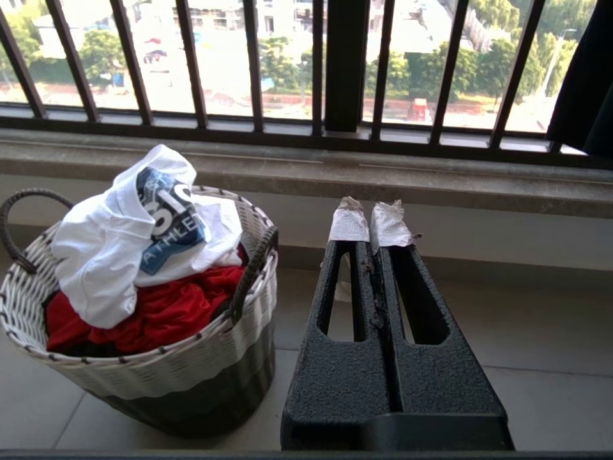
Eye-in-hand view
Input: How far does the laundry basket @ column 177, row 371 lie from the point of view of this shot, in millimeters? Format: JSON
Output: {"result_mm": 529}
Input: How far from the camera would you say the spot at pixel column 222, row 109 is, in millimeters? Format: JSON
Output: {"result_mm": 950}
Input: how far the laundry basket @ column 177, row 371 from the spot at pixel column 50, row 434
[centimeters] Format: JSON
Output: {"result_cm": 41.2}
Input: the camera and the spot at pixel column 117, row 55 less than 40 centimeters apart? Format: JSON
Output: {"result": false}
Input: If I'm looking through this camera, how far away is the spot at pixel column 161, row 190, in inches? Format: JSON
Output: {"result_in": 22.3}
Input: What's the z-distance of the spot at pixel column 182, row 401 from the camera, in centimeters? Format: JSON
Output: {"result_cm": 60.1}
